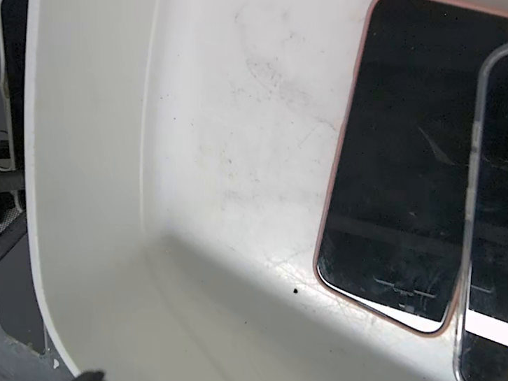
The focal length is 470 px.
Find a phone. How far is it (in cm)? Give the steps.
Pixel: (389, 249)
Endpoints: (366, 305), (455, 4)
Apparent span = √((455 - 366)² + (305 - 4)²) = 314 px
Real span ≈ 14.4 cm
Depth = focal length · real span / apparent span = 470 · 14.4 / 314 = 21.6 cm
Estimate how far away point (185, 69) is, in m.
0.29
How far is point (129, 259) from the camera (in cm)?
30.2
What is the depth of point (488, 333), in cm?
20.8
